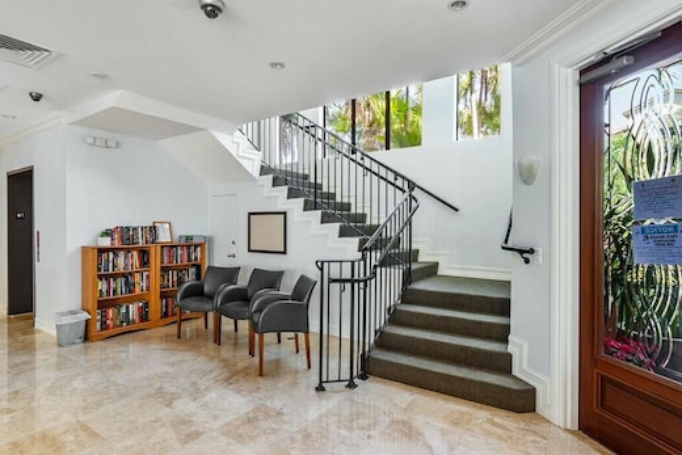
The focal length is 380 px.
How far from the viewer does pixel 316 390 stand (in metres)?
3.25

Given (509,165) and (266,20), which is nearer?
(266,20)

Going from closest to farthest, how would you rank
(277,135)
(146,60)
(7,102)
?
(146,60)
(7,102)
(277,135)

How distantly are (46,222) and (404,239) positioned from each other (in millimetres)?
4839

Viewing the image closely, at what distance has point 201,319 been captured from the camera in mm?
5723

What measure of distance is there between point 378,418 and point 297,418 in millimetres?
600

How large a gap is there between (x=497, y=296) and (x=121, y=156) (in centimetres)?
510

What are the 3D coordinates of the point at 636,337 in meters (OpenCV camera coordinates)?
(1.78, 0.67, 2.31)

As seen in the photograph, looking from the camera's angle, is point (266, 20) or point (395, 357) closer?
point (266, 20)

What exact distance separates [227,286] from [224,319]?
1407mm

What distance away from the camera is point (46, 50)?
2.99 m

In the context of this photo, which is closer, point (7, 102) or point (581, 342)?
point (581, 342)

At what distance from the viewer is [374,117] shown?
6.63 meters

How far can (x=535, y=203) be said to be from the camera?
287 centimetres

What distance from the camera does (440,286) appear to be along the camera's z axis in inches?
167

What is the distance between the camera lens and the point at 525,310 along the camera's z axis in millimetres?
2999

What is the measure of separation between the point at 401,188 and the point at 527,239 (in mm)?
2467

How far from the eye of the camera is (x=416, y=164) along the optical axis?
5732mm

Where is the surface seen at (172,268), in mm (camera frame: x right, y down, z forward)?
(-2543, 616, 5617)

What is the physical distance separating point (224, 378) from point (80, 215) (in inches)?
120

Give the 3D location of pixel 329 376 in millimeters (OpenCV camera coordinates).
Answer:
(-109, 1414, 3537)

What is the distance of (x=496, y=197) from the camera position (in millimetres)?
5016

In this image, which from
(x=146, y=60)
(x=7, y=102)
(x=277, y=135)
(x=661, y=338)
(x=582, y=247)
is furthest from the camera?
(x=277, y=135)
